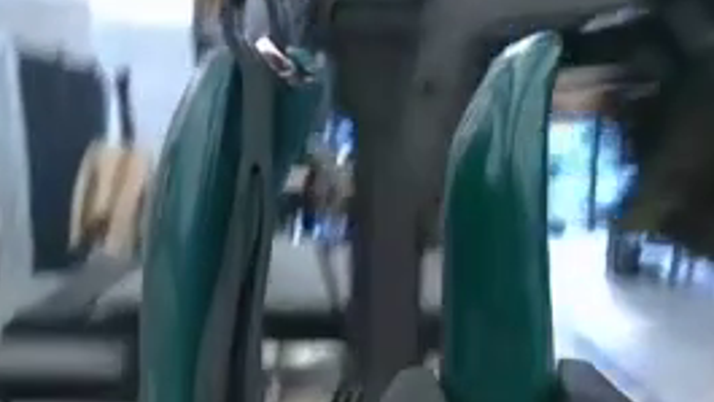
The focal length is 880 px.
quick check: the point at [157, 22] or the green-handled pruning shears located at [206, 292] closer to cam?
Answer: green-handled pruning shears located at [206, 292]
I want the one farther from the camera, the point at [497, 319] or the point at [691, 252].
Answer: point at [691, 252]
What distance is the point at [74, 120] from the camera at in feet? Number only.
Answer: 15.9
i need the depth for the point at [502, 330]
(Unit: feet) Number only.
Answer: 0.3
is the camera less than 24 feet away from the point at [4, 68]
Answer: yes
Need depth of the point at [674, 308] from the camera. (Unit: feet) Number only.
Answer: 16.6
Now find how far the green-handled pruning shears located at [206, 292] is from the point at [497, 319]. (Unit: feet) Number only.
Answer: 0.1
